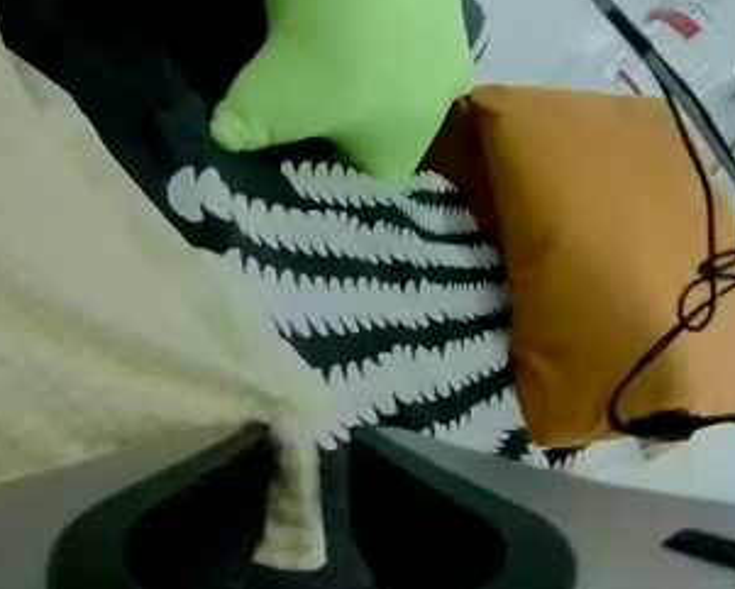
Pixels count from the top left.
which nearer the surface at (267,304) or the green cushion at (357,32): The surface at (267,304)
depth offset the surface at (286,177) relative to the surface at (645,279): -12.2 cm
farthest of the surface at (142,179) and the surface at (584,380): The surface at (584,380)
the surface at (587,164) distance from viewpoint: 47.9 cm
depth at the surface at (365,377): 25.4 cm
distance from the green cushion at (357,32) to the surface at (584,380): 44.4 cm
